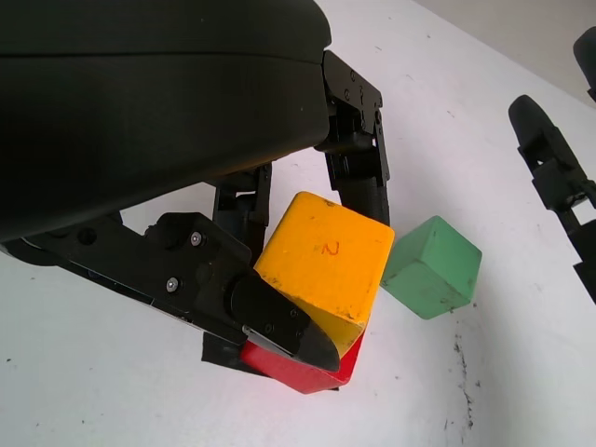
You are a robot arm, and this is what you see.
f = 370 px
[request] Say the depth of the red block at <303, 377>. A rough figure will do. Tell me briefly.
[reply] That's 8 inches.
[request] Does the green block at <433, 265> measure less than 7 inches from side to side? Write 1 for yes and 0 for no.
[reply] 1
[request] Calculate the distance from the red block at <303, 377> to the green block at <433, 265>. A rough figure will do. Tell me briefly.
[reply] Around 4 inches, point to point.
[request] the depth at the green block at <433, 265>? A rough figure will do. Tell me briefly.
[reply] 9 inches, roughly.
